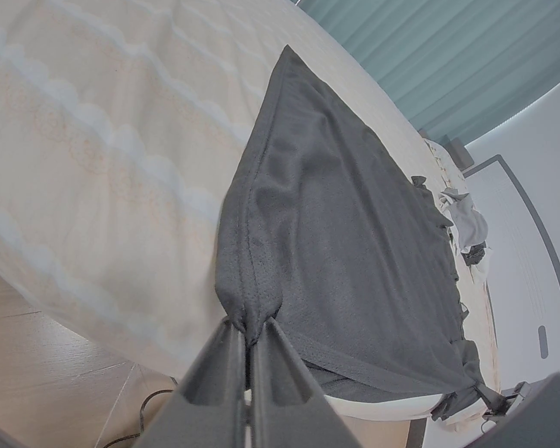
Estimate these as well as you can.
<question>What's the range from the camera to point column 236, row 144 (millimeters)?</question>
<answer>155</answer>
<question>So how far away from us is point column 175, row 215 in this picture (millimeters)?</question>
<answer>107</answer>
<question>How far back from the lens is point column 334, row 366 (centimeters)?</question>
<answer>14</answer>
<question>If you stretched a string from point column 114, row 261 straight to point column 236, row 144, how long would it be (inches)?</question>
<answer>4</answer>
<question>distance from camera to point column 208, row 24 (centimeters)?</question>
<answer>20</answer>
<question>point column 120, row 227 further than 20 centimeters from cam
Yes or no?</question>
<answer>No.</answer>
